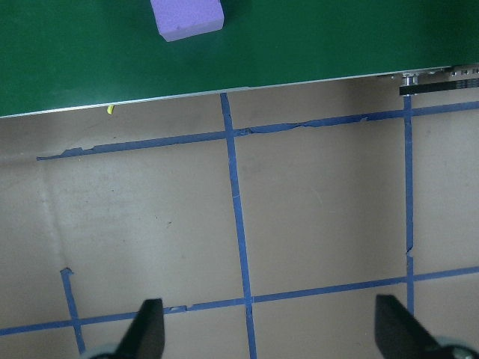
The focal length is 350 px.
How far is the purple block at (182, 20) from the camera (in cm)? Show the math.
True size: about 6.6 cm
Opposite edges: (156, 20), (223, 20)
Size in pixels = 223 - 156 = 67 px
Depth = focal length * true size / size in pixels = 350 * 6.6 / 67 = 34.5 cm
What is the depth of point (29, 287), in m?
0.49
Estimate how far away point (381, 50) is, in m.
0.38
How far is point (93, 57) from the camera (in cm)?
36.2
